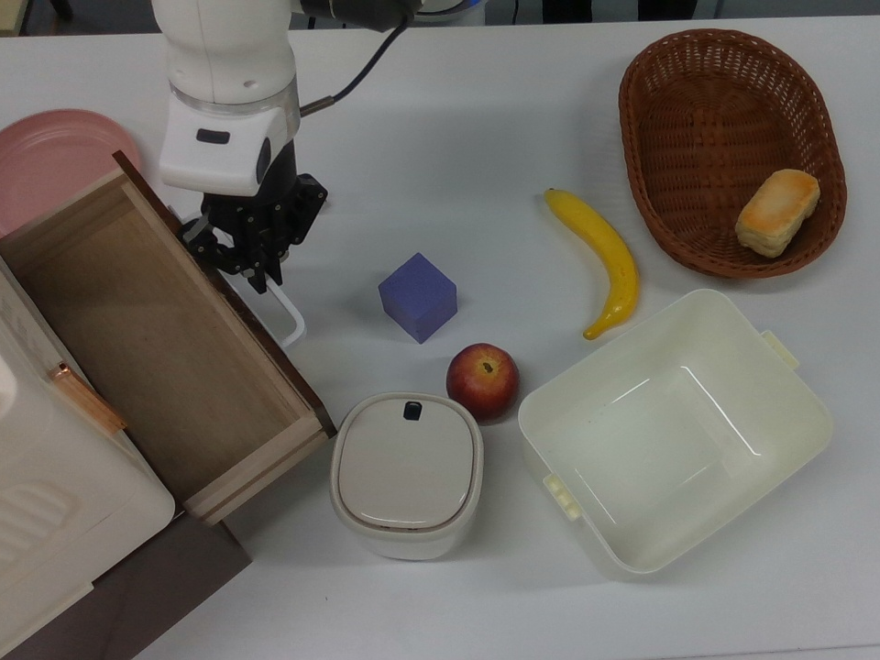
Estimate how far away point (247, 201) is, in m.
0.628
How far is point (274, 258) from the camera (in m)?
0.729
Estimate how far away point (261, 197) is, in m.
0.630
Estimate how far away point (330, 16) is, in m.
0.598
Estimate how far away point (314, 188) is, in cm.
70.6
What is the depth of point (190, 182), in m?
0.547
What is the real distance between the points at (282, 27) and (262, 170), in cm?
9.6
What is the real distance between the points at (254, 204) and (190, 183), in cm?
8.8
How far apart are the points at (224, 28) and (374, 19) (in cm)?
12.2
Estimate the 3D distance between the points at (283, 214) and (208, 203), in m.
0.063
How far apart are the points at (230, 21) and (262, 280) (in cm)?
28.0
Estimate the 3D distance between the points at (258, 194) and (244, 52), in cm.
12.8
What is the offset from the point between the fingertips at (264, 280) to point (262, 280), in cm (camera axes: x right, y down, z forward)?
0.4, 0.1, -2.1
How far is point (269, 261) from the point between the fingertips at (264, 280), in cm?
2.8
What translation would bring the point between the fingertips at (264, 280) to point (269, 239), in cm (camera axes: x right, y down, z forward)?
1.3, -3.4, -3.3
